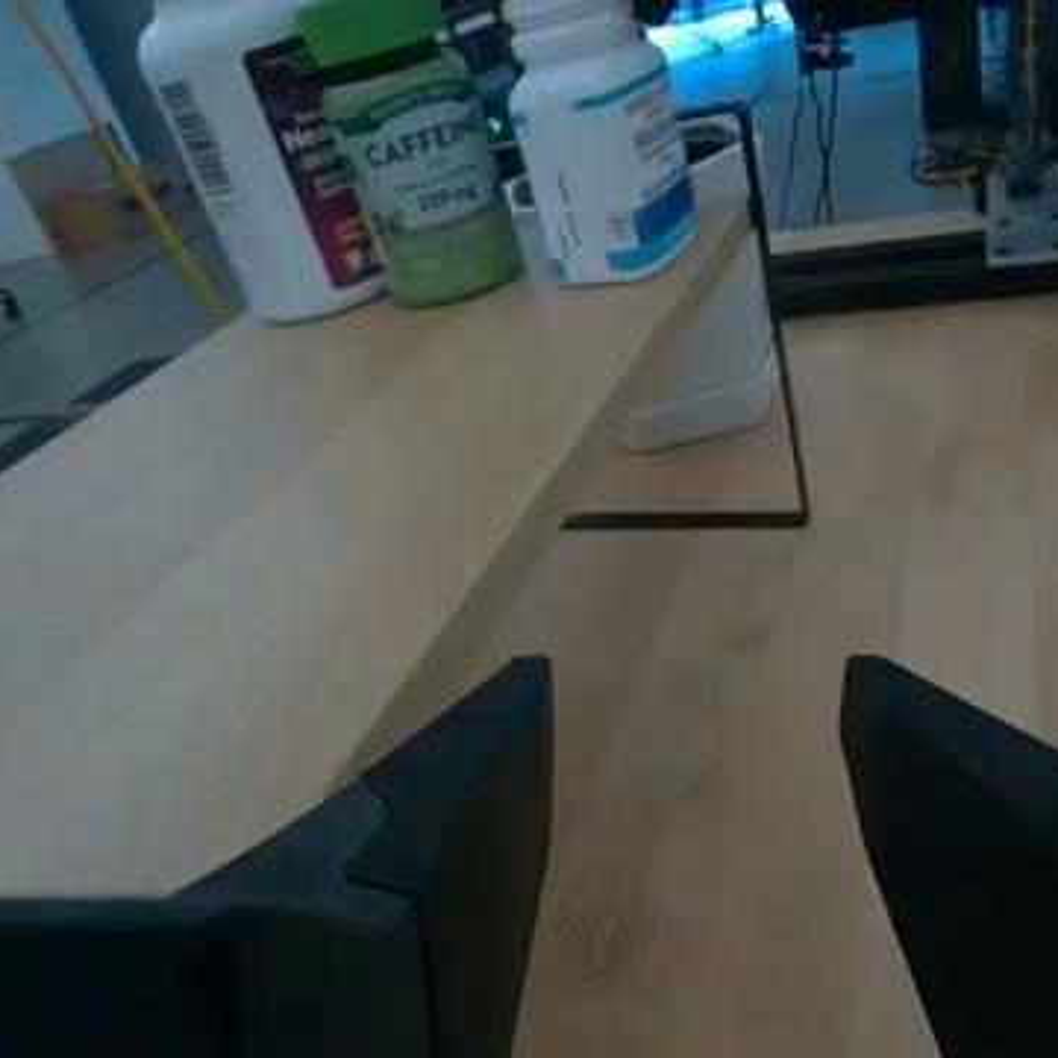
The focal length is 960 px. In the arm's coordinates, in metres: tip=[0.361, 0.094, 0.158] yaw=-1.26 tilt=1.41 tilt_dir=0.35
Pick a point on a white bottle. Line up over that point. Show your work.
White bottle: at (224, 48)
Spot straight below the gripper: below the image
Gap right in the image ≈ -0.113 m
Gap up in the image ≈ 0.239 m
Image right, in the arm's axes = (cos(yaw), sin(yaw)) = (cos(-1.26), sin(-1.26)) = (0.306, -0.952)
Image up, in the arm's axes = (-sin(yaw), cos(yaw)) = (0.952, 0.306)
Move = gap right × image right + gap up × image up = -0.113 × (0.306, -0.952) + 0.239 × (0.952, 0.306) = (0.193, 0.181) m
Target = tip + move = (0.361, 0.094) + (0.193, 0.181) = (0.554, 0.275) m
Length of the move = √(0.193² + 0.181²) = 0.265 m
Lined up to begin with (within 0.02 m)? 0.265 ≥ 0.02, so no
